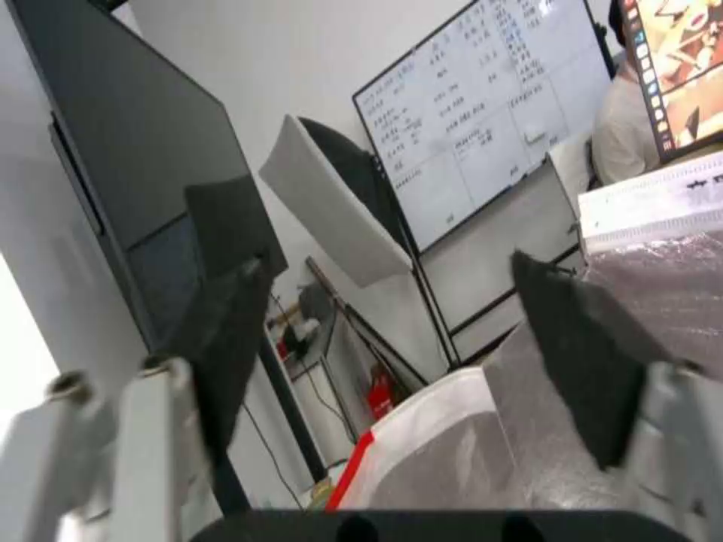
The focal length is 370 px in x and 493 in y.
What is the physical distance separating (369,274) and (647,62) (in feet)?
4.037

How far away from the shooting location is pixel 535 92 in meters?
2.721

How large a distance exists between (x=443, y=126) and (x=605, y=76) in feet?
4.018

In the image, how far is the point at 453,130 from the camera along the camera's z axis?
2.751 meters

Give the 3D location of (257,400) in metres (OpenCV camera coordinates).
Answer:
(-0.352, 0.327, 1.226)

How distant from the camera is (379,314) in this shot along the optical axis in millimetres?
2990

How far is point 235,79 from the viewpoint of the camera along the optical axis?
2.894 meters

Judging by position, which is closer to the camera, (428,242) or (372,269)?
(372,269)

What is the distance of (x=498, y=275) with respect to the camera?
3032 millimetres

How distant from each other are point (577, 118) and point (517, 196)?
1.939 ft

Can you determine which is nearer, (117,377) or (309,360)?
(117,377)

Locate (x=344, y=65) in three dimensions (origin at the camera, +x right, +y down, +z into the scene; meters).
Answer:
(-0.144, -1.217, 2.879)

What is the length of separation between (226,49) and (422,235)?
6.216 feet

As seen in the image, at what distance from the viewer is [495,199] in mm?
2823

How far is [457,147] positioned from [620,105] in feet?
4.193

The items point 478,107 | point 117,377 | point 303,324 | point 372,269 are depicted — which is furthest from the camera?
point 478,107

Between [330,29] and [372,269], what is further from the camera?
[330,29]

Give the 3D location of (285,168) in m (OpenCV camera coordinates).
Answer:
(-0.328, -0.323, 1.547)

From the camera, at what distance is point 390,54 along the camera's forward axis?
2.870 metres

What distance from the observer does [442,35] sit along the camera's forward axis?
105.31 inches

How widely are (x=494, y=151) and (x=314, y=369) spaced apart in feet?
6.157

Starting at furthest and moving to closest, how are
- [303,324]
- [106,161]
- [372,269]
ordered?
1. [303,324]
2. [372,269]
3. [106,161]

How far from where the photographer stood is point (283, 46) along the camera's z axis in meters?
2.865
